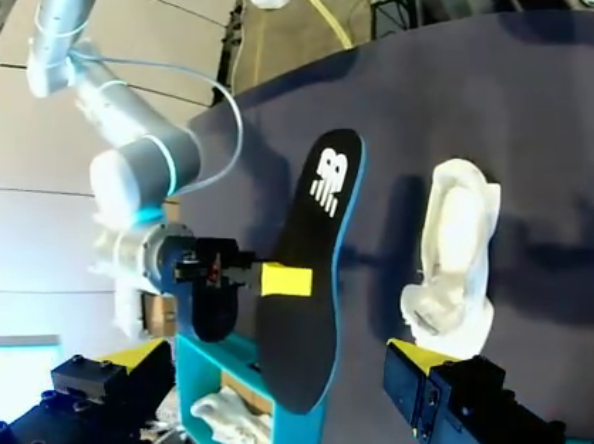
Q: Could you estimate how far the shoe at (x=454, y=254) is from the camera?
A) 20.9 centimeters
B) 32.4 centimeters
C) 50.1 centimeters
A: B) 32.4 centimeters
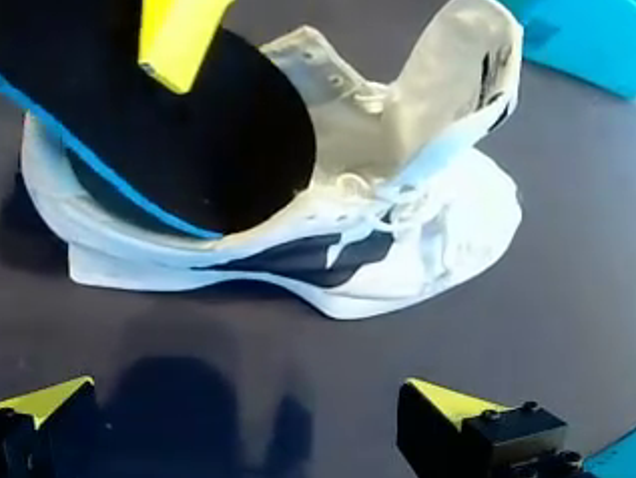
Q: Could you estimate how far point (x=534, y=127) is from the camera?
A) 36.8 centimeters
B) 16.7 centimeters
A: A) 36.8 centimeters
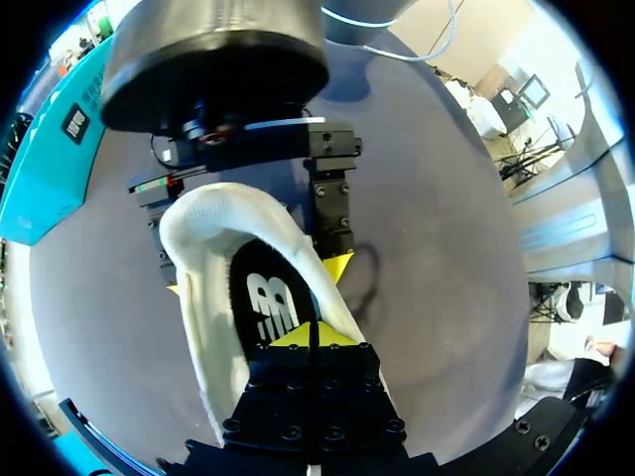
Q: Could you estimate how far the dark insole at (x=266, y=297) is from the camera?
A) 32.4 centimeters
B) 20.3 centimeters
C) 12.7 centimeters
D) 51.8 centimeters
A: C) 12.7 centimeters
